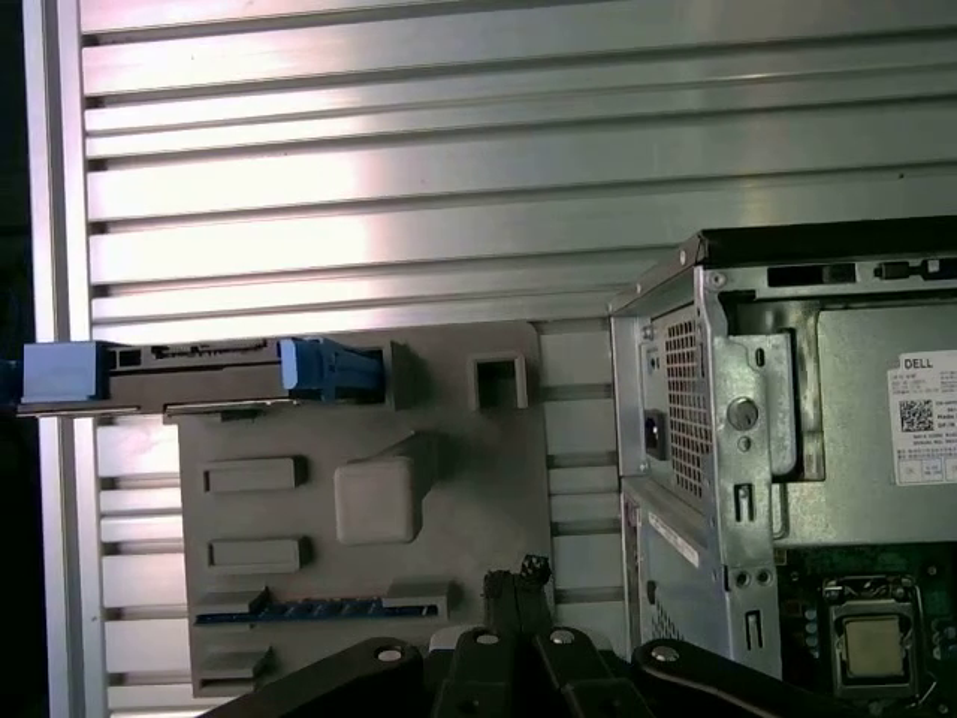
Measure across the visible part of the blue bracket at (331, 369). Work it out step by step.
Actual size ≈ 2.4 cm
Edges: (331, 341), (331, 401)
Size in pixels = 401 - 341 = 60 px
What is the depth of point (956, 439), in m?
0.19
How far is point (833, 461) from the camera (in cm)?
18.8
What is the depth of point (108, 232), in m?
0.37
